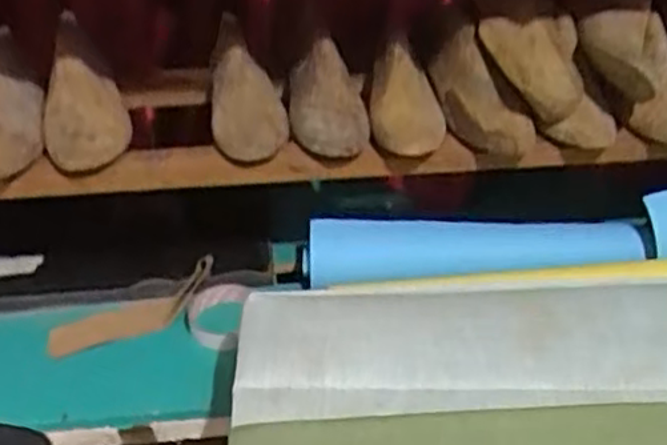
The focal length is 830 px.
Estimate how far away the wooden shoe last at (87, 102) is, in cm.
83.0
